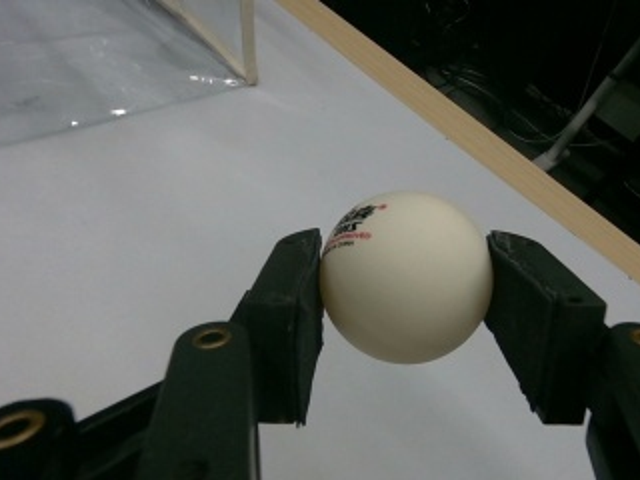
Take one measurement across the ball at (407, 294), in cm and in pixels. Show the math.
Actual size ≈ 3.6 cm
Endpoints: (407, 193), (407, 363)
Apparent size = 363 − 193 = 170 px
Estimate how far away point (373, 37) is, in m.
1.63
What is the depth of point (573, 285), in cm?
7.6
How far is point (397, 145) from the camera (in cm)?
38.7
